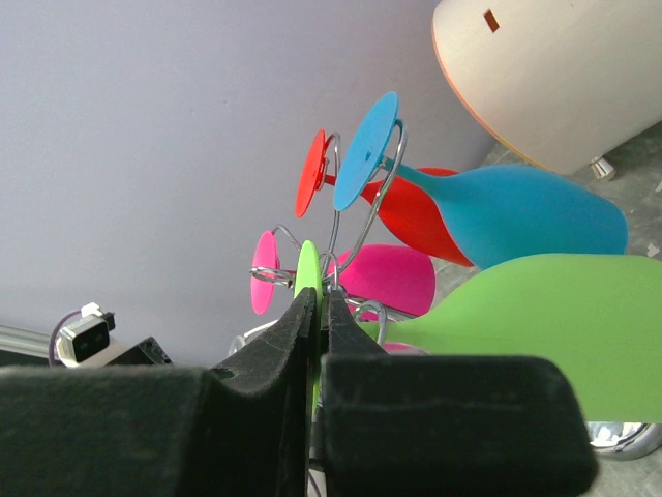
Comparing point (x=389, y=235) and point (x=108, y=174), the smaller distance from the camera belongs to point (x=108, y=174).
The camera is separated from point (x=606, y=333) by 16 cm.
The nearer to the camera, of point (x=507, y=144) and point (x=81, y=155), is point (x=507, y=144).
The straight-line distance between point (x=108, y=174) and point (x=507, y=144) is 58 cm.
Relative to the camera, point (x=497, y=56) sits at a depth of 36 cm.
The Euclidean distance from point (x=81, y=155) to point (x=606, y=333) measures 70 cm.
